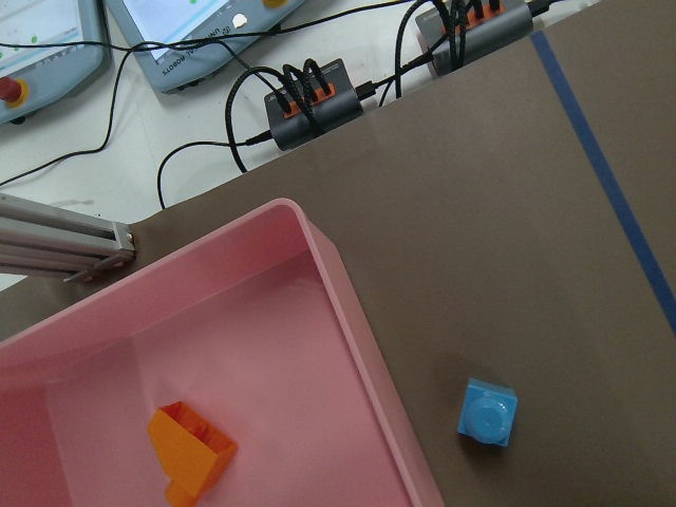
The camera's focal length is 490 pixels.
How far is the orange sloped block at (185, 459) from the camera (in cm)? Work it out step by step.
Actual span ≈ 6.3 cm
Endpoints: (149, 432), (215, 482)
Span in pixels = √((215 − 149)² + (482 − 432)²) = 83 px
Distance from the camera = focal length × actual span / span in pixels = 490 × 6.3 / 83 = 37.2 cm
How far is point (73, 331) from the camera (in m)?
0.364
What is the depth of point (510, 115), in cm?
36.7
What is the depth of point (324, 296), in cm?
38.6
